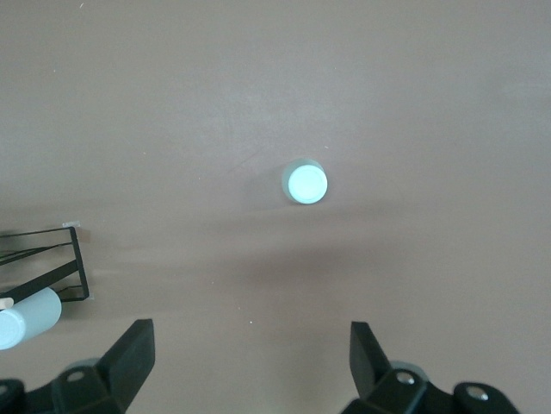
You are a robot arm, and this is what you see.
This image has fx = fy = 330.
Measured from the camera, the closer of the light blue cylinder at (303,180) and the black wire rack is the light blue cylinder.
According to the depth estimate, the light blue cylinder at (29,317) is 47 cm from the camera.
